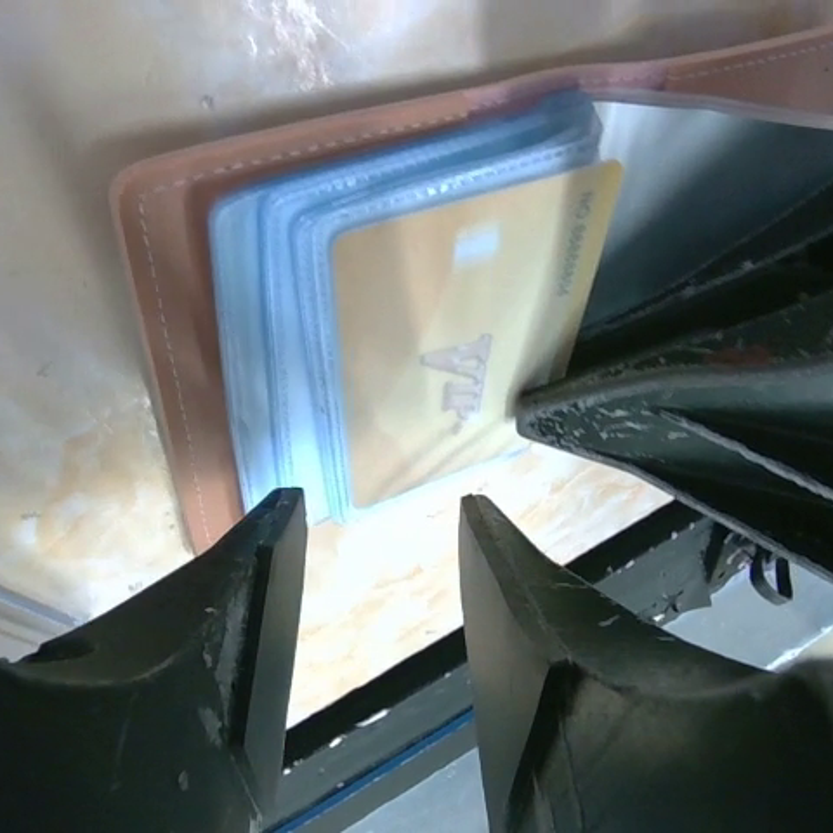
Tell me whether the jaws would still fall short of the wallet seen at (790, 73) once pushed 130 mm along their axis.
no
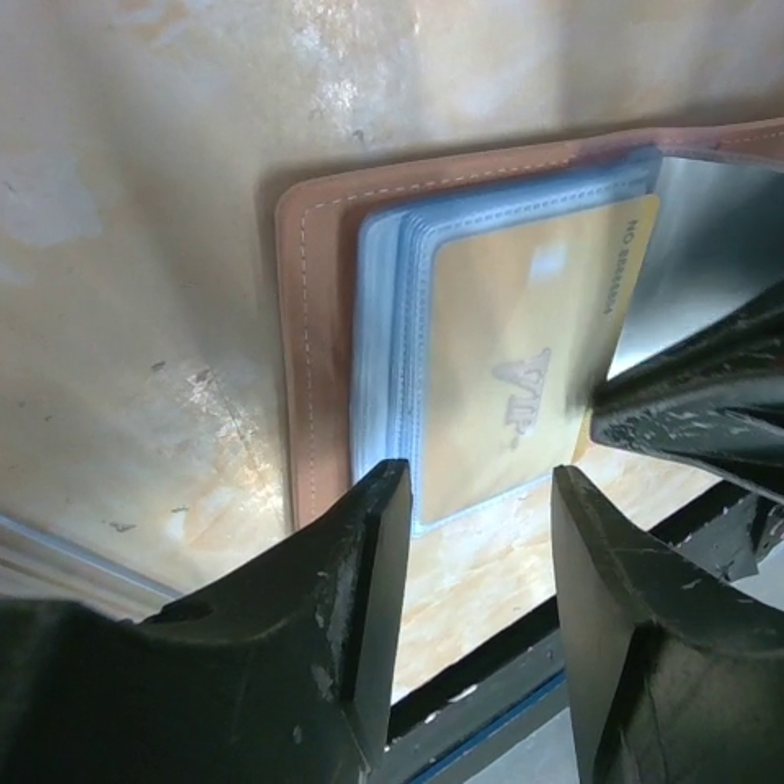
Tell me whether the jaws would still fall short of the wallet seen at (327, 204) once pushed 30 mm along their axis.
no
